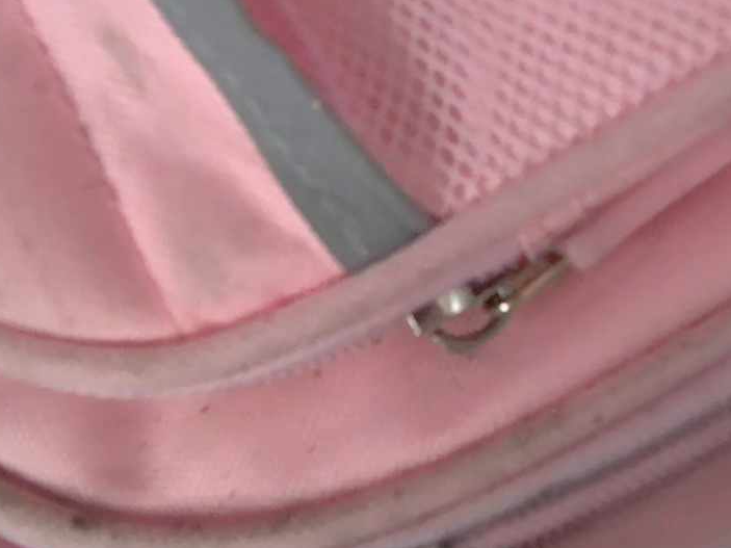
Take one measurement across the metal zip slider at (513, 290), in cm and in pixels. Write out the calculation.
Physical size ≈ 1.6 cm
Edge pixels: (431, 339), (568, 258)
Size in pixels = √((568 - 431)² + (339 - 258)²) = 159 px
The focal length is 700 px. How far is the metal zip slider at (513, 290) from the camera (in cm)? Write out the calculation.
Depth = focal length × physical size / size in pixels = 700 × 1.6 / 159 = 7.0 cm
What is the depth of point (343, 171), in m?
0.066
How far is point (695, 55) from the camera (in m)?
0.066
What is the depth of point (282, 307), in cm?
7.0
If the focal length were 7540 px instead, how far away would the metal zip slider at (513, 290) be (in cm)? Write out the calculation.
Depth = focal length × physical size / size in pixels = 7540 × 1.6 / 159 = 75.9 cm
